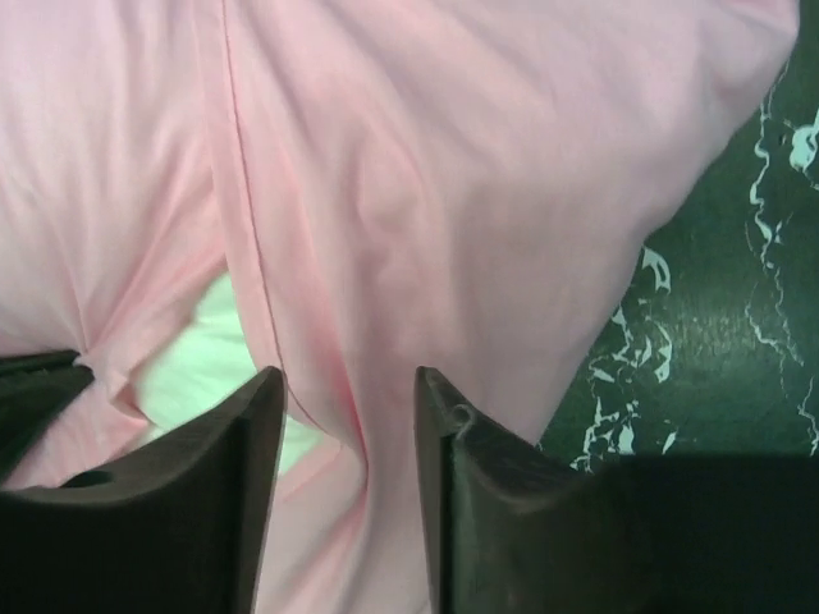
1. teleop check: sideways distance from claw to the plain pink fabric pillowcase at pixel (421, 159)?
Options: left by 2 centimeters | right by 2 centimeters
right by 2 centimeters
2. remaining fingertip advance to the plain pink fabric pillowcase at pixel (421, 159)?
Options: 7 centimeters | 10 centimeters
7 centimeters
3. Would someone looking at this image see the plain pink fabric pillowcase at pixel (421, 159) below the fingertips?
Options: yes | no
no
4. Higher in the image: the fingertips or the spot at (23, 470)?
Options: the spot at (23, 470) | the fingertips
the fingertips
